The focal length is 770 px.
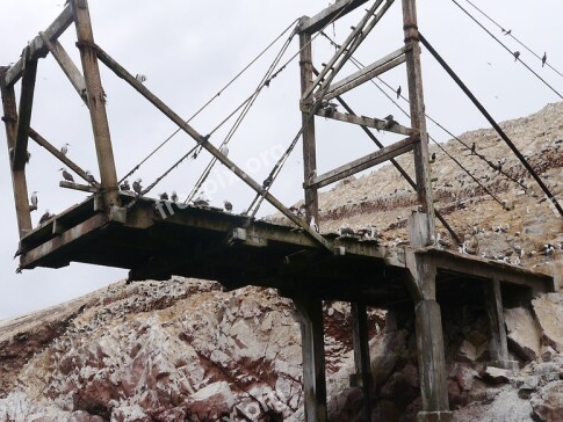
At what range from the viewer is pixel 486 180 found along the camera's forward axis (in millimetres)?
32438

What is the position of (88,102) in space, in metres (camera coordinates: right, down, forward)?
(-2.81, -1.58, 11.18)

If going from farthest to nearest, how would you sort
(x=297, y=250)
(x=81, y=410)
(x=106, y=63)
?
(x=81, y=410), (x=297, y=250), (x=106, y=63)

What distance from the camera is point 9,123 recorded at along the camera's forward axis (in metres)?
13.5

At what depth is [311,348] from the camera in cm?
1777

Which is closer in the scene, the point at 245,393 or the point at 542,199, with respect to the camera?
the point at 245,393

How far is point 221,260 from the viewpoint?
14143 mm

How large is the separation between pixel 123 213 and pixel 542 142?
25.9 meters

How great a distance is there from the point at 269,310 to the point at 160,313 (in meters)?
5.25

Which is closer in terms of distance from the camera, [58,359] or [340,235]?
[340,235]

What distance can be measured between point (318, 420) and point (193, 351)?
7.55 meters

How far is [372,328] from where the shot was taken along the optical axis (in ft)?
72.5

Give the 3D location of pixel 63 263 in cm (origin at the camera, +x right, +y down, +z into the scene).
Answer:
(-375, 91, 1315)

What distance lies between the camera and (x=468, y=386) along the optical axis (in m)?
16.5

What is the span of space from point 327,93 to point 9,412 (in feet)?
60.9

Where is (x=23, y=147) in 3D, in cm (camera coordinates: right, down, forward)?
(-437, -107, 1297)

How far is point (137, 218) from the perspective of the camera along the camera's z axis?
11421mm

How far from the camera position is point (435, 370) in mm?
15278

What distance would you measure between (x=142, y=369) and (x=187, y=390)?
7.55 feet

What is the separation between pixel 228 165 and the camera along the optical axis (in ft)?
40.8

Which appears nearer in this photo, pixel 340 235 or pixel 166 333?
pixel 340 235

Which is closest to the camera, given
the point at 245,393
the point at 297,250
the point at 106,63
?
the point at 106,63

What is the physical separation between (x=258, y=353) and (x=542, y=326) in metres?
8.35
